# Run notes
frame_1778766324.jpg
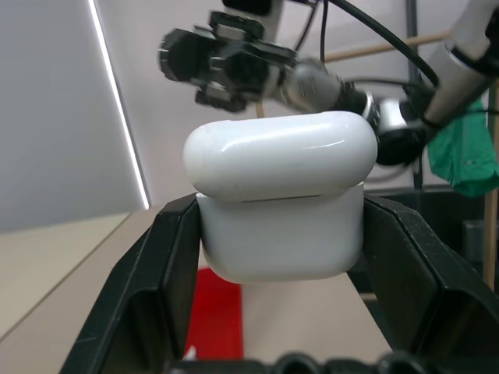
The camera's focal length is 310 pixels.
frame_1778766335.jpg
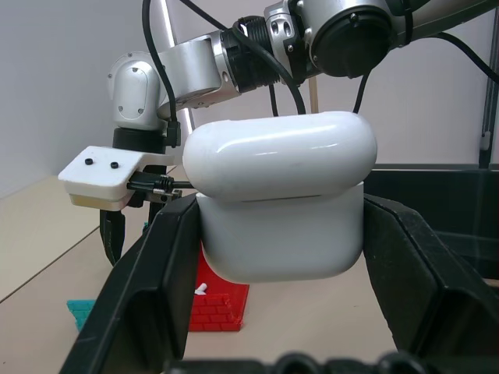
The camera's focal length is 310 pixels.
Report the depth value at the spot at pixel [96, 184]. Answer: 203mm.
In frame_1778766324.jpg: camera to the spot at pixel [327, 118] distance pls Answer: 80mm.
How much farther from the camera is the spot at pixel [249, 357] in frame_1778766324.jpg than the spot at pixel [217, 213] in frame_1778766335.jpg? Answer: 157mm.
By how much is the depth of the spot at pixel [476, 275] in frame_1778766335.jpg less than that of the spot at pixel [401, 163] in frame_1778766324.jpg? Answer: 271mm.
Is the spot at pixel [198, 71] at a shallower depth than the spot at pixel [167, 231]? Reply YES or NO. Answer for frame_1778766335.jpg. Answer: NO.
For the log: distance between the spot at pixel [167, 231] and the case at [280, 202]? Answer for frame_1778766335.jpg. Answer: 32mm.
